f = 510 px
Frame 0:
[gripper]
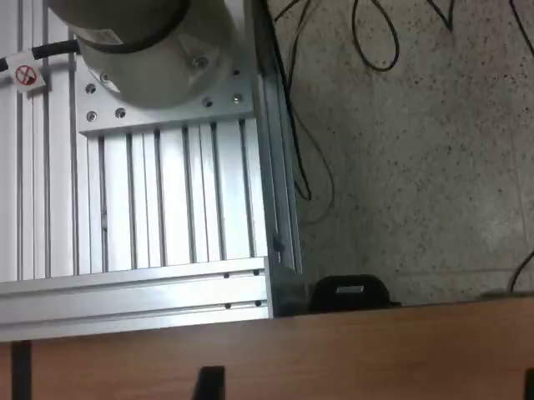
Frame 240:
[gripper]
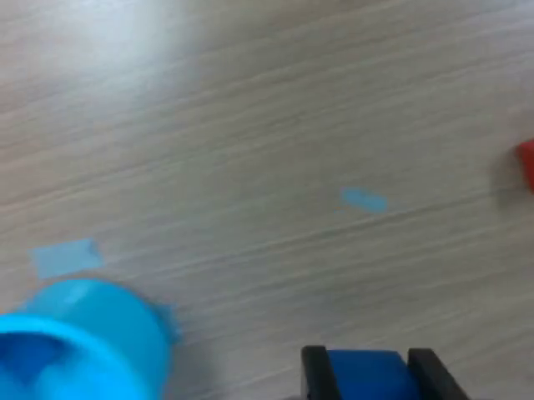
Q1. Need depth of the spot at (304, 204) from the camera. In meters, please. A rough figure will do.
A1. Roughly 0.3 m from the viewpoint.

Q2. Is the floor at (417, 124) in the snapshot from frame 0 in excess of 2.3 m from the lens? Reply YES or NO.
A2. NO.

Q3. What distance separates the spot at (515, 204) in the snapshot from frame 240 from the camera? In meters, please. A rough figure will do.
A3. Roughly 0.3 m.

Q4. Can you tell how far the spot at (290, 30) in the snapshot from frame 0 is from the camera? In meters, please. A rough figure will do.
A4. Approximately 1.3 m.

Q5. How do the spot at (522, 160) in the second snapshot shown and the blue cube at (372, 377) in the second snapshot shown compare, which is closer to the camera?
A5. That's the blue cube at (372, 377) in the second snapshot shown.

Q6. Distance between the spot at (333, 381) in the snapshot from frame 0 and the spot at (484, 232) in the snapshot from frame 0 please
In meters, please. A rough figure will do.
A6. That's roughly 0.8 m.

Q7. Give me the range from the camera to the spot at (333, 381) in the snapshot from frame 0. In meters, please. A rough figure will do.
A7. Depth: 0.5 m.

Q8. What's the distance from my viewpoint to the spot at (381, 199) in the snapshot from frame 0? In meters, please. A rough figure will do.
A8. Depth: 1.2 m.

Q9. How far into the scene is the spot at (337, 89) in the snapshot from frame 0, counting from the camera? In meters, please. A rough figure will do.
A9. It's about 1.3 m away.

